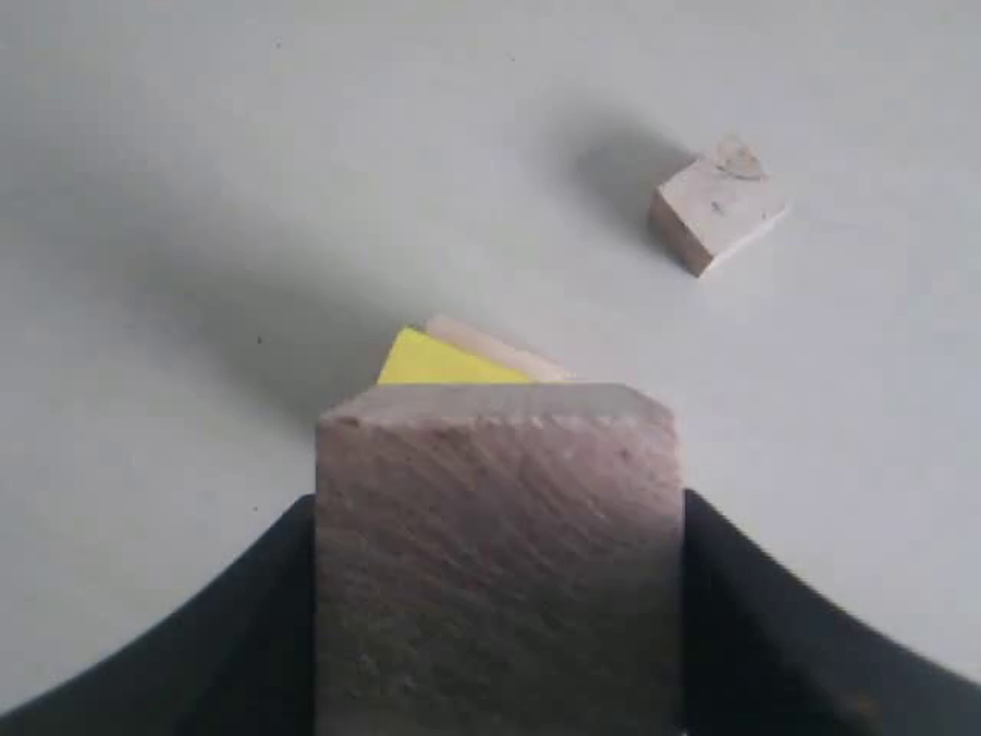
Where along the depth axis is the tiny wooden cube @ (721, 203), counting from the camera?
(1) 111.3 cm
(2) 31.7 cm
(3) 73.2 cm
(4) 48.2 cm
(2)

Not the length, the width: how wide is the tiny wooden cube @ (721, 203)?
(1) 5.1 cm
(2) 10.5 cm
(1)

